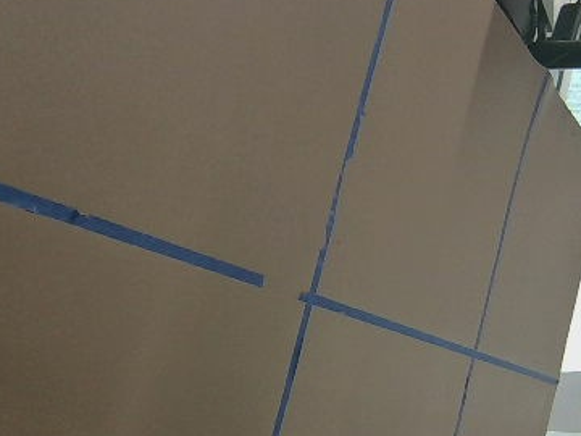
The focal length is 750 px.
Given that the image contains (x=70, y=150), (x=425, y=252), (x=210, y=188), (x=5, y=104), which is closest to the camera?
(x=5, y=104)

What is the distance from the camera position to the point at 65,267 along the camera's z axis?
1.493 feet

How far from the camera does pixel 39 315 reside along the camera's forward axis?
0.444 metres

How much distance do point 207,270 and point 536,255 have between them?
28.25 inches

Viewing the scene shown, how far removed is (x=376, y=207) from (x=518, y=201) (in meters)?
0.383

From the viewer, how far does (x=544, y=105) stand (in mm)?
1075

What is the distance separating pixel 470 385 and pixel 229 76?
2.017 ft

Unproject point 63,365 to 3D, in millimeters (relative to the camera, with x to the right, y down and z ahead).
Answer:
(-140, 91, 461)

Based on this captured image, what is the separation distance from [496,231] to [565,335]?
42.2cm

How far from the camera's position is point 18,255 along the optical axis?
429 millimetres

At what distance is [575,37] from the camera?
1304mm

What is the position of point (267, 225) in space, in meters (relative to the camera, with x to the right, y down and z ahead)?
(-0.019, 0.006, 0.605)

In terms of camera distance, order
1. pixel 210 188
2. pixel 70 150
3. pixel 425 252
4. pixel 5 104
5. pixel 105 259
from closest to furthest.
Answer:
pixel 5 104 < pixel 70 150 < pixel 105 259 < pixel 210 188 < pixel 425 252

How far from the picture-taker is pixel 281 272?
0.628m

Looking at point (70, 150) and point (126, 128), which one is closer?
point (70, 150)

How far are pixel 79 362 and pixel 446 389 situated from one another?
0.576 meters

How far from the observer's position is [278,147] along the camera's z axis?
605mm

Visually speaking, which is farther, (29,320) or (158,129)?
(158,129)

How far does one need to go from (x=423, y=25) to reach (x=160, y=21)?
1.164 feet

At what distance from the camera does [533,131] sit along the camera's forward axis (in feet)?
3.458

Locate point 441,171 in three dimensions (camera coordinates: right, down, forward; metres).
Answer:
(0.168, -0.051, 0.841)

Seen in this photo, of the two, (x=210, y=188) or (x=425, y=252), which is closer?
(x=210, y=188)

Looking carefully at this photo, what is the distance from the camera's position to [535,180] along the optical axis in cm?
108.4
